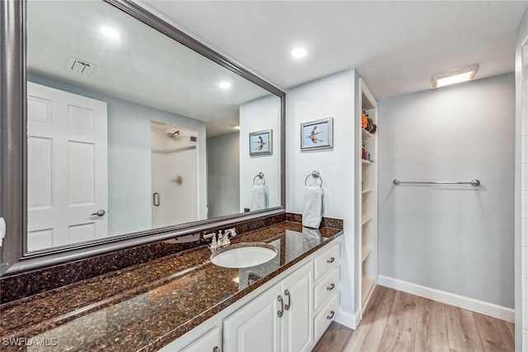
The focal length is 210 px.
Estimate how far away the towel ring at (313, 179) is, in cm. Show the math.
Endpoints: (304, 181), (322, 181)
Actual size ~ 17.2 cm
Apparent size = 322 - 304 = 18 px
Distance = focal length * actual size / apparent size = 210 * 17.2 / 18 = 200.7 cm
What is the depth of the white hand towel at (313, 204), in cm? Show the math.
Endpoints: (313, 186), (311, 228)
Actual size ~ 37.9 cm
Apparent size = sqrt((313 - 311)**2 + (228 - 186)**2) = 42 px
Distance = focal length * actual size / apparent size = 210 * 37.9 / 42 = 189.5 cm
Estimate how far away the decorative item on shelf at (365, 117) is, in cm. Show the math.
Endpoints: (364, 109), (364, 128)
Actual size ~ 19.2 cm
Apparent size = 128 - 109 = 19 px
Distance = focal length * actual size / apparent size = 210 * 19.2 / 19 = 212.2 cm
